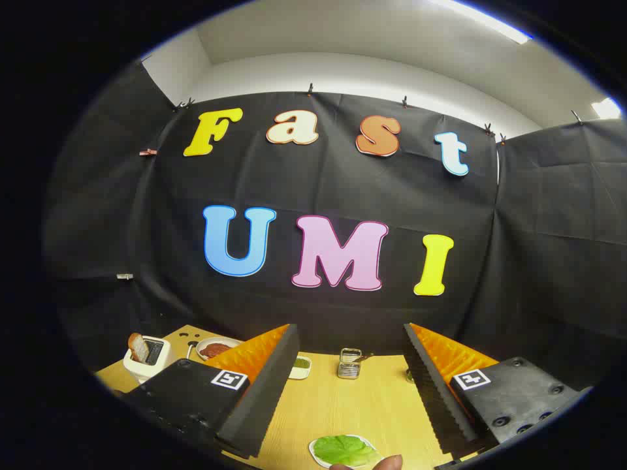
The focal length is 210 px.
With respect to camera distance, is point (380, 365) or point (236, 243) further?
point (236, 243)

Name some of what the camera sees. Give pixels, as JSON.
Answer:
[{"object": "ceiling light strip", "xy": [486, 19]}, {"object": "wire holder", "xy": [349, 363]}, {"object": "light wood-grain table", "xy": [356, 405]}, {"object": "white toaster", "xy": [153, 360]}]

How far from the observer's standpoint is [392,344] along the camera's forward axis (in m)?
0.78

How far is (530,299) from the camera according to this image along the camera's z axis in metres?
0.51

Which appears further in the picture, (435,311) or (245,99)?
(245,99)

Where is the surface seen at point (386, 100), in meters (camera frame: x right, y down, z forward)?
(0.328, -0.800, 0.845)

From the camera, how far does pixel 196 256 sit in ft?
2.90

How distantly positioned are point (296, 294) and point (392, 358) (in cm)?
49.8

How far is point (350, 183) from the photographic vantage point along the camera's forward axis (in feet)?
2.73

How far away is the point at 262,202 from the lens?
2.817 ft

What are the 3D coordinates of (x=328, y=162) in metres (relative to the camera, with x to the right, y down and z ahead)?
(0.050, -0.347, 0.843)

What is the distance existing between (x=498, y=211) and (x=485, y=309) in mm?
571

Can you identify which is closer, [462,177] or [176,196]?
[462,177]

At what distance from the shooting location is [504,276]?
68.0 cm

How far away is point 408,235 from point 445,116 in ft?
2.65

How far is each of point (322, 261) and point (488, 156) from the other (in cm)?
107.8

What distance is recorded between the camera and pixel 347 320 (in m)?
0.80

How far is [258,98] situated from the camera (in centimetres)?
90.6
